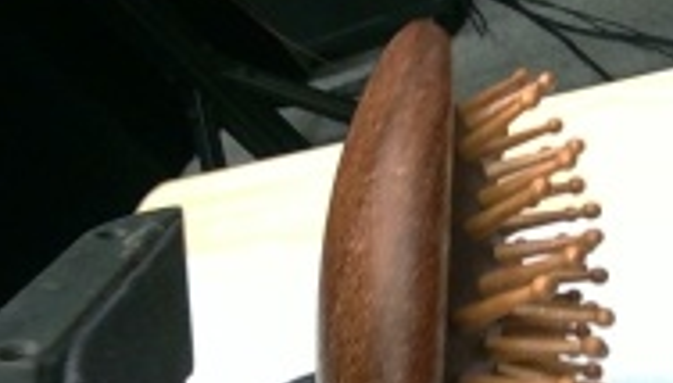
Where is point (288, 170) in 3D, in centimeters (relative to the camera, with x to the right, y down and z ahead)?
(-3.3, -1.5, 56.5)

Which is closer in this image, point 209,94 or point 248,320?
point 248,320

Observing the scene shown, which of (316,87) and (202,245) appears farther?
(316,87)

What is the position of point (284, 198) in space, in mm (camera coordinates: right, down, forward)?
(-34, 5, 545)

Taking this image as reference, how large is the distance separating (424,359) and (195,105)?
5.281 feet

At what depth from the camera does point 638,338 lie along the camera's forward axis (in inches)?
11.34

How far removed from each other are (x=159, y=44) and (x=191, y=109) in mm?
175

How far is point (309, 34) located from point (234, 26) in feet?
0.560

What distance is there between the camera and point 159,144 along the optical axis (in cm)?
174.6

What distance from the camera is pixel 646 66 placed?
1282mm

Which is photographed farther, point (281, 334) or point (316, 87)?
point (316, 87)

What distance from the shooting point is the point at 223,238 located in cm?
56.4

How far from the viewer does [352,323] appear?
94 mm

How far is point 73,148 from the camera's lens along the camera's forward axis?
62.15 inches

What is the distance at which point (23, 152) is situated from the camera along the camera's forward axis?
149.2 centimetres

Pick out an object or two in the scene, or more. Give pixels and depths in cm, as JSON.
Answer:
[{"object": "wooden hairbrush", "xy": [409, 348], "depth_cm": 9.0}]

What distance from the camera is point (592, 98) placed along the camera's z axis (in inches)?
16.33

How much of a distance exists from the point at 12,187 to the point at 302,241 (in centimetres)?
112.1
